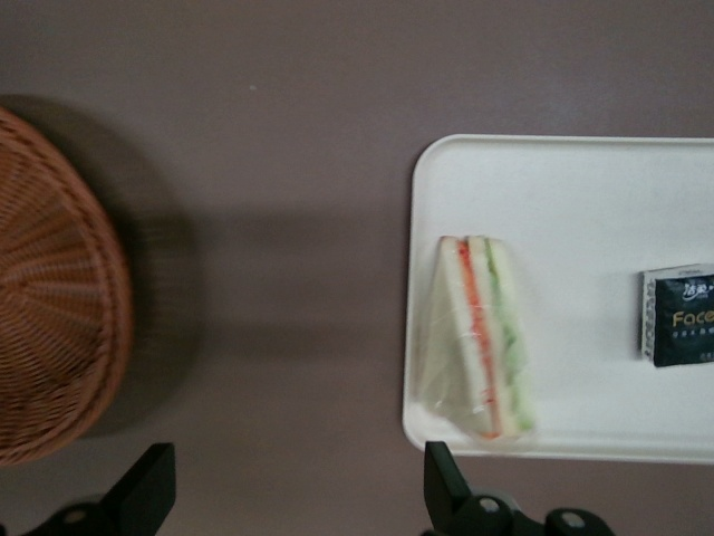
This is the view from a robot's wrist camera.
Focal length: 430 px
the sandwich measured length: 14.8 centimetres
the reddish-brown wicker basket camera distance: 35.9 centimetres
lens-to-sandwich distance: 30.2 centimetres
